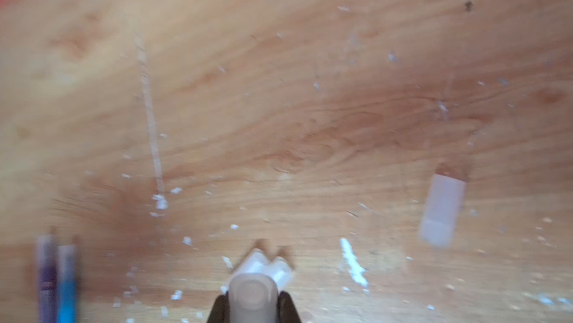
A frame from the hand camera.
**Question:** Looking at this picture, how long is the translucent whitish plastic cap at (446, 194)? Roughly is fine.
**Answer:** ~0.04 meters

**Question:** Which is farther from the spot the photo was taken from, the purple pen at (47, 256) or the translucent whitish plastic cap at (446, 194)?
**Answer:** the purple pen

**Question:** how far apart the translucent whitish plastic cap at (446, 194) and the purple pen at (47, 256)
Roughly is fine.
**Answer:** ~0.41 meters

